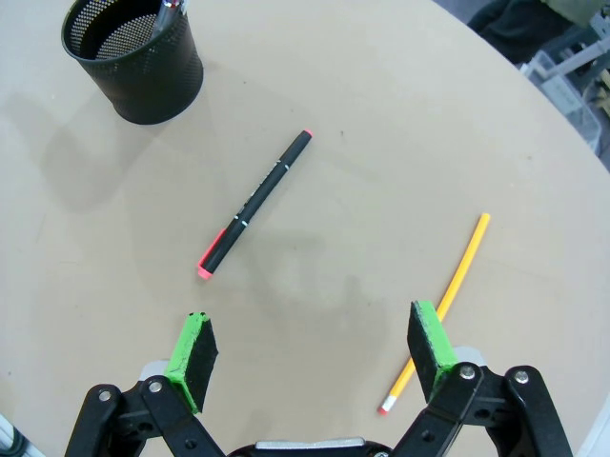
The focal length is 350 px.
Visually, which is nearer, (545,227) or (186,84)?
(186,84)

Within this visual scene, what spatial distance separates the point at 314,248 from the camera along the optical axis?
25.1 cm

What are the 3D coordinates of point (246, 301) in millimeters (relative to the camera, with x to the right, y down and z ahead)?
(-42, 45, 241)

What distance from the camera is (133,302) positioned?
22.9cm

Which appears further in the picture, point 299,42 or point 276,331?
point 299,42

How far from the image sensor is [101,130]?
0.23 meters

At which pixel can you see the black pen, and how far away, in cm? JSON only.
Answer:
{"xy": [255, 202], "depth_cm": 24.1}

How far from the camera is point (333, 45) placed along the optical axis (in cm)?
26.8

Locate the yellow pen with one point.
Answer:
(440, 308)

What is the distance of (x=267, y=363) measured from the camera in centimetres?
23.9

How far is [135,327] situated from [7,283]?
13.1cm

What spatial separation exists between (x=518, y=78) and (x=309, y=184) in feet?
0.86

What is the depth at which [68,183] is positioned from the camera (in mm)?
228

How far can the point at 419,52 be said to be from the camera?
0.28 metres

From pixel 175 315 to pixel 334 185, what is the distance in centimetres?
15.1

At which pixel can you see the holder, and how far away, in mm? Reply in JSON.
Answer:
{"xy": [134, 57], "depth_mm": 158}

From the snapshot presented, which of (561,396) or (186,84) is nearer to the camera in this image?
(186,84)

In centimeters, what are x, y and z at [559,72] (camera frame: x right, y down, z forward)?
(119.2, -77.5, 118.5)

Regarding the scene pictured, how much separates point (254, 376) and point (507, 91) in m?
0.35

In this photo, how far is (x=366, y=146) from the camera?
0.865 ft
